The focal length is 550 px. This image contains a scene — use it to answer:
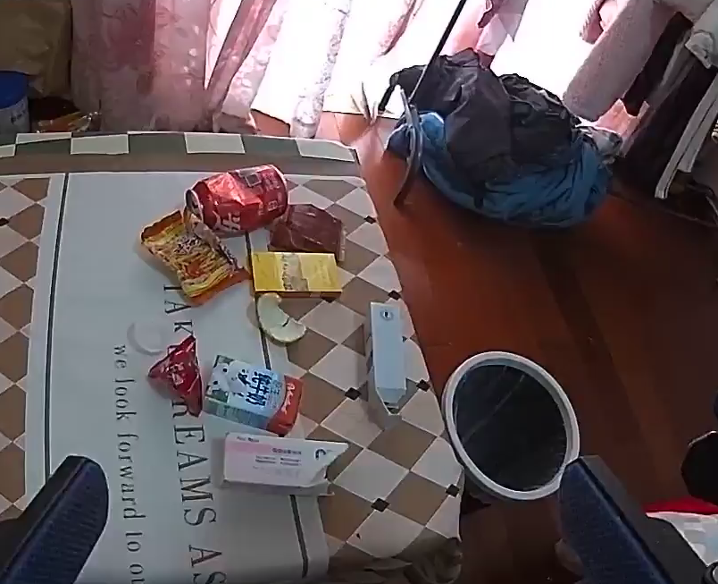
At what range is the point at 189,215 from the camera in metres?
0.56

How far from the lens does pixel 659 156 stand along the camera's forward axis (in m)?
1.25

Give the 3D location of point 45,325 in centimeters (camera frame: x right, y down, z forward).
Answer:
(-30.5, 3.3, 47.3)

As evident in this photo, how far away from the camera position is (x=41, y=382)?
0.44 metres

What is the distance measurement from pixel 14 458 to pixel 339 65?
1.23 metres

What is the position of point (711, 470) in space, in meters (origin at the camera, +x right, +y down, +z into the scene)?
(0.085, 0.042, 0.107)

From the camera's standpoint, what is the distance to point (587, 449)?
3.664 feet

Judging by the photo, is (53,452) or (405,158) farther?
(405,158)

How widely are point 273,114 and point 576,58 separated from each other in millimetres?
943

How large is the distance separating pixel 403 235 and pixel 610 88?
63.5 cm

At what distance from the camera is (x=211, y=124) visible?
1.27 metres

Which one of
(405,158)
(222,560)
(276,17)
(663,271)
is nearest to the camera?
(222,560)

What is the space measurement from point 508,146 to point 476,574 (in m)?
0.94

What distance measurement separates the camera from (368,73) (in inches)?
54.96

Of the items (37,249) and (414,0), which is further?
(414,0)

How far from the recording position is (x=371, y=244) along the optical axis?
2.187 feet

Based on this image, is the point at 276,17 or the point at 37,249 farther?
the point at 276,17

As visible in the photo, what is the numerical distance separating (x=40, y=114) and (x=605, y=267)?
1.59m

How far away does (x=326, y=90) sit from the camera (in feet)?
4.25

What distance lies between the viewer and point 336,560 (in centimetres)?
44.0

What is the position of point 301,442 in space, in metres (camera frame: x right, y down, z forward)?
(-0.049, 0.129, 0.459)

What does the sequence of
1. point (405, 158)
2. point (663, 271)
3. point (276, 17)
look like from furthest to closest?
point (663, 271), point (405, 158), point (276, 17)

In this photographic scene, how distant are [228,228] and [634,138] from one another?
1.21 meters
